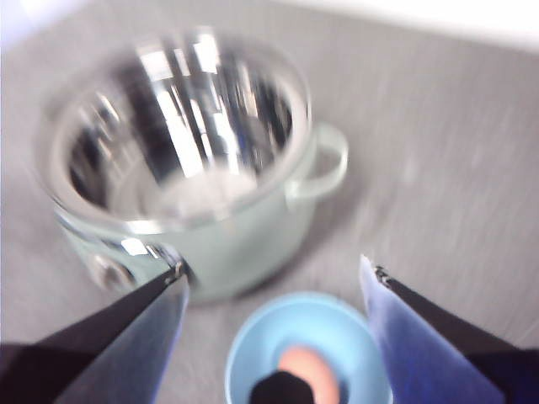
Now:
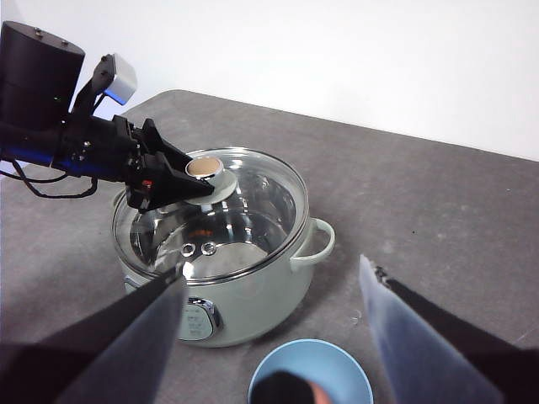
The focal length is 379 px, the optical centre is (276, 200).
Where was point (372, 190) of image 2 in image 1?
[390, 102]
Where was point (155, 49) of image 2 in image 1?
out of view
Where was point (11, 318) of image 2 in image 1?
out of view
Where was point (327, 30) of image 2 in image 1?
out of view
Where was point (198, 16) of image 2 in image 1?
out of view
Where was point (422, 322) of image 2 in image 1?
on the gripper
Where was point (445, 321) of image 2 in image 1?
on the gripper
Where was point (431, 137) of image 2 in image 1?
[465, 34]
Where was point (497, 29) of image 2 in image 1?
out of view
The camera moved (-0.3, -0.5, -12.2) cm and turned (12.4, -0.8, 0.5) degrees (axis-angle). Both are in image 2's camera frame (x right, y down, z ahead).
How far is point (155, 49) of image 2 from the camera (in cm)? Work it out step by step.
Match in image 1: out of view, so can't triangulate
Depth ≈ 106.1 cm
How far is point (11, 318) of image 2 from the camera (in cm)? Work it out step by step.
Match in image 1: out of view, so can't triangulate
Depth ≈ 52.0 cm
